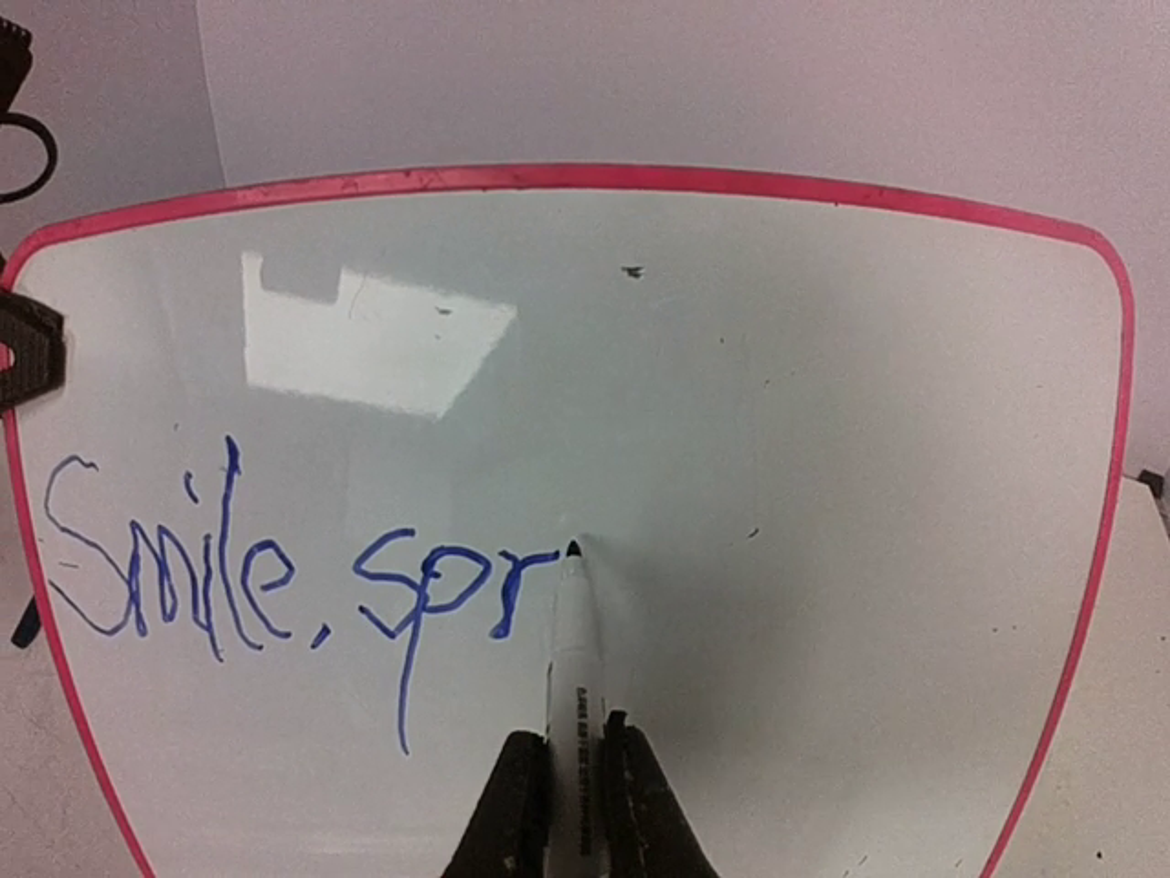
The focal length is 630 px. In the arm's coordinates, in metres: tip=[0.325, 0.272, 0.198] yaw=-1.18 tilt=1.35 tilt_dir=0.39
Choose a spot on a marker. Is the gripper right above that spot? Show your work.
Marker: at (574, 851)
Spot straight below the gripper: (585, 756)
Gap right in the image ~ -0.002 m
Gap up in the image ~ -0.020 m
Image right, in the arm's axes = (cos(yaw), sin(yaw)) = (cos(-1.18), sin(-1.18)) = (0.381, -0.925)
Image up, in the arm's axes = (-sin(yaw), cos(yaw)) = (0.925, 0.381)
Move = gap right * image right + gap up * image up = -0.002 * (0.381, -0.925) + (-0.020) * (0.925, 0.381) = (-0.019, -0.006) m
Target = tip + move = (0.325, 0.272) + (-0.019, -0.006) = (0.306, 0.266) m
Distance to move = sqrt((-0.019)**2 + (-0.006)**2) = 0.01992 m
Lined up (within 0.02 m)? 0.01992 < 0.02, so yes
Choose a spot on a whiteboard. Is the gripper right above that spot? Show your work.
Whiteboard: at (818, 410)
Spot straight below the gripper: (585, 756)
Gap right in the image ~ 0.057 m
Gap up in the image ~ 0.075 m
Image right, in the arm's axes = (cos(yaw), sin(yaw)) = (cos(-1.18), sin(-1.18)) = (0.381, -0.925)
Image up, in the arm's axes = (-sin(yaw), cos(yaw)) = (0.925, 0.381)
Move = gap right * image right + gap up * image up = 0.057 * (0.381, -0.925) + 0.075 * (0.925, 0.381) = (0.091, -0.024) m
Target = tip + move = (0.325, 0.272) + (0.091, -0.024) = (0.416, 0.248) m
Distance to move = sqrt(0.091**2 + (-0.024)**2) = 0.094 m
Lined up (within 0.02 m)? 0.094 >= 0.02, so no
